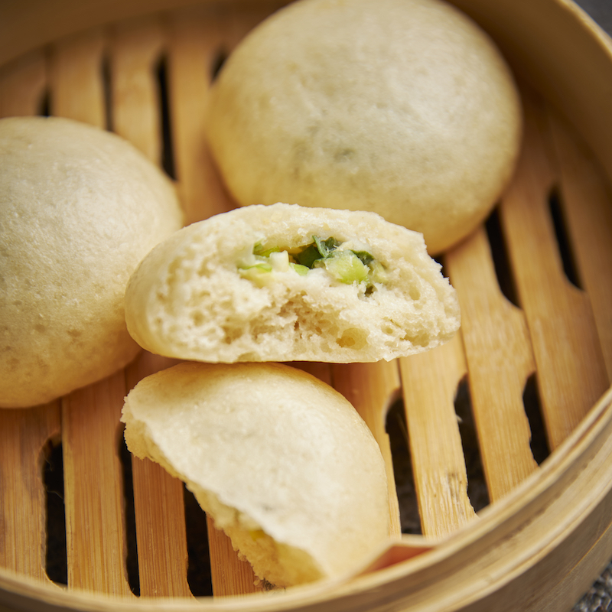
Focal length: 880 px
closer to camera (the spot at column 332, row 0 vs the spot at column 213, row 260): the spot at column 213, row 260
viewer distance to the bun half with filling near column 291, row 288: 0.197 m
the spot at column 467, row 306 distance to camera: 0.233 m
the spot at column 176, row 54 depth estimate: 0.263 m
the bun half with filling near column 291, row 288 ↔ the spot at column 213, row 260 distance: 0.018 m
